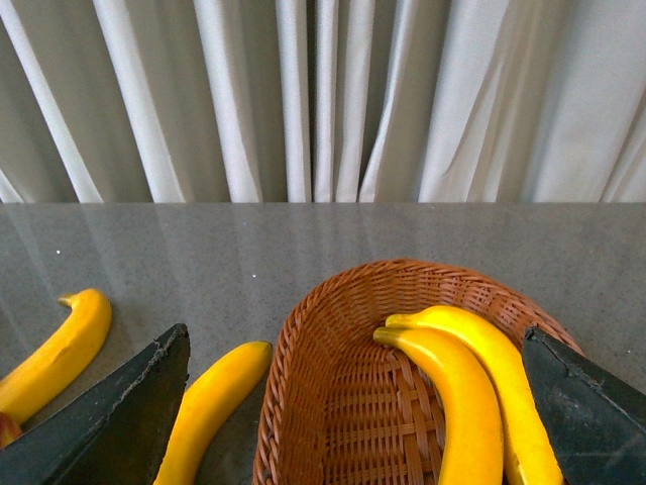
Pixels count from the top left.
(1) Up-down offset from the TCP line to the stored bananas @ (459,405), per the wrist camera in cm? Count down as positive.
Solution: 17.2
(2) For the stored bananas @ (459,405), what's the left/right correction for the gripper in cm? Positive means right.
Solution: 8.9
(3) How far does the hand need to go straight ahead to be even with the stored bananas @ (459,405) in cm?
Solution: 11.6
